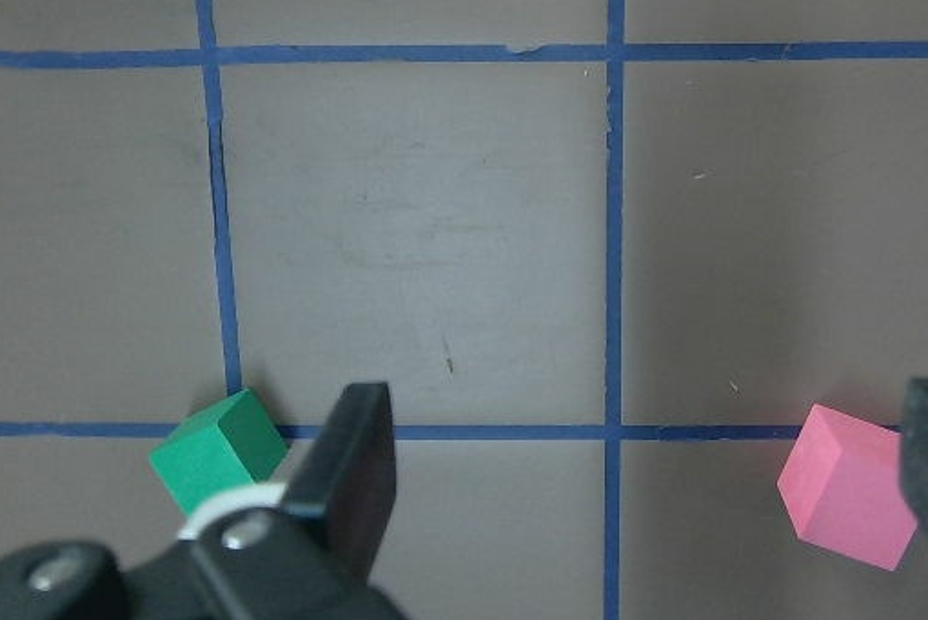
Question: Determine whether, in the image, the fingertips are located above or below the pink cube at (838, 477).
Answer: above

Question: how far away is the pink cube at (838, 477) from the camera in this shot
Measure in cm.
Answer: 46.9

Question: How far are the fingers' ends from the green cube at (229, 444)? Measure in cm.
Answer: 40.0

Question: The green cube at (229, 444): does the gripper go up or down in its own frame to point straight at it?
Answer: down

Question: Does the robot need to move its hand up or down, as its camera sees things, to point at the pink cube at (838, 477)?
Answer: down

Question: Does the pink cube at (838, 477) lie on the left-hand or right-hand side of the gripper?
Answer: right

